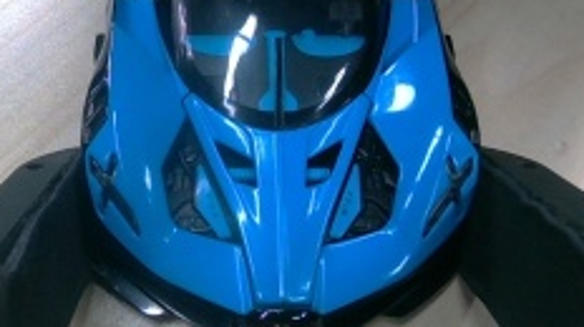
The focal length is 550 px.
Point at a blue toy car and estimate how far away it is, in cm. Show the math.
Pixel: (278, 139)
Opposite edges: (86, 98), (469, 98)
Apparent size = 469 − 86 = 383 px
True size ≈ 6.1 cm
Distance = focal length × true size / apparent size = 550 × 6.1 / 383 = 8.8 cm
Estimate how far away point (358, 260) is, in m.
0.078
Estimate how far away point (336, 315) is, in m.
0.077
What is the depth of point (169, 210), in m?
0.080
